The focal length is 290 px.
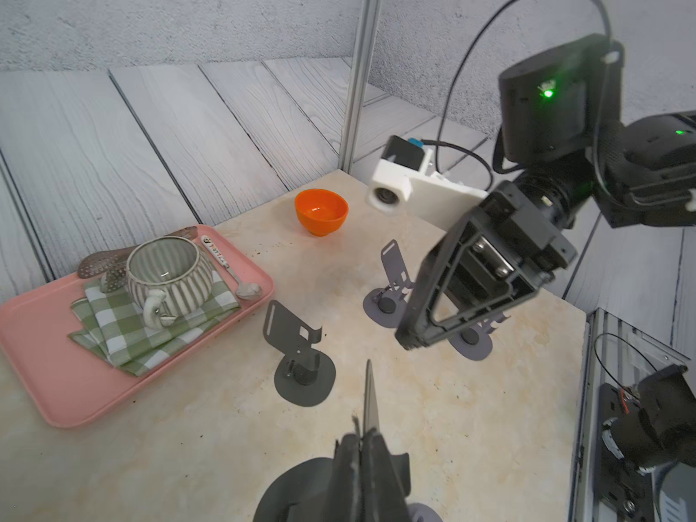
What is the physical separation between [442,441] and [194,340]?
360 mm

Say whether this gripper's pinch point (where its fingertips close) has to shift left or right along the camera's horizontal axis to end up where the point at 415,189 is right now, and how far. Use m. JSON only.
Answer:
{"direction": "right", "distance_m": 0.048}

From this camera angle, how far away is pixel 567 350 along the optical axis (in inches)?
21.02

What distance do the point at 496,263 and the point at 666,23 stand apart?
55.0cm

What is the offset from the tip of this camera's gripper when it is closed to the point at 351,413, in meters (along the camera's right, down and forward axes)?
(0.003, 0.135, 0.289)

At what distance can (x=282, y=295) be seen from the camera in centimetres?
49.3

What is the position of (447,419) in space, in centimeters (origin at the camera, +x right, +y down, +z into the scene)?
(14.1, 20.9, 39.9)

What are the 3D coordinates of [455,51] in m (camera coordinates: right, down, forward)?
(0.217, -0.391, 0.604)

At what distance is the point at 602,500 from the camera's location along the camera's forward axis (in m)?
0.36

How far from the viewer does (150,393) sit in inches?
13.84

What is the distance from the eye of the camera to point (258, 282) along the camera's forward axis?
494 mm

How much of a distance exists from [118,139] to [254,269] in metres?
0.25

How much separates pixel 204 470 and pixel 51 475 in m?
0.14

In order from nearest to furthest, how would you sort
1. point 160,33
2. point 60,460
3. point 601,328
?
point 60,460 < point 160,33 < point 601,328

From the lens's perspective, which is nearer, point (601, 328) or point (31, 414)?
point (31, 414)

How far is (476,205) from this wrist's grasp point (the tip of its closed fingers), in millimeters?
154

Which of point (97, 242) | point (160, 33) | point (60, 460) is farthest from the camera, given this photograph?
point (97, 242)

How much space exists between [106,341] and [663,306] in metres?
0.95

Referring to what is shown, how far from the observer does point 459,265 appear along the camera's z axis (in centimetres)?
19.2

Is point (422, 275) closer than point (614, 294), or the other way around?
point (422, 275)

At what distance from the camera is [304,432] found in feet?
1.16

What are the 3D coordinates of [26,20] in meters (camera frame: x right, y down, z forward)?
(-0.331, -0.231, 0.325)

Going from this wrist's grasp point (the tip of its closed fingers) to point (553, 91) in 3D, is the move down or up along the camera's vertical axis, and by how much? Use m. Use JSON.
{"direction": "up", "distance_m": 0.154}

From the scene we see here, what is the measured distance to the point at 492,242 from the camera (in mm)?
179

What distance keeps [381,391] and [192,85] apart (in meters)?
0.52

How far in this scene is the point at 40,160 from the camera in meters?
0.37
